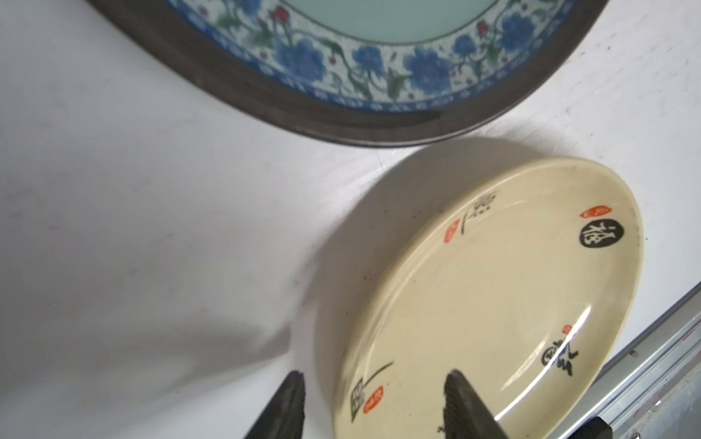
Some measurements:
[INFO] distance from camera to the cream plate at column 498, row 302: 14 centimetres.
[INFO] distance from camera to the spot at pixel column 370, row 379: 12 centimetres.
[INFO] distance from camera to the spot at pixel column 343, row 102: 7 centimetres.
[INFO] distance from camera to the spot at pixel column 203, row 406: 11 centimetres.
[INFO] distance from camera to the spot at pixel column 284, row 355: 11 centimetres.
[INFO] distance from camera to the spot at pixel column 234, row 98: 6 centimetres.
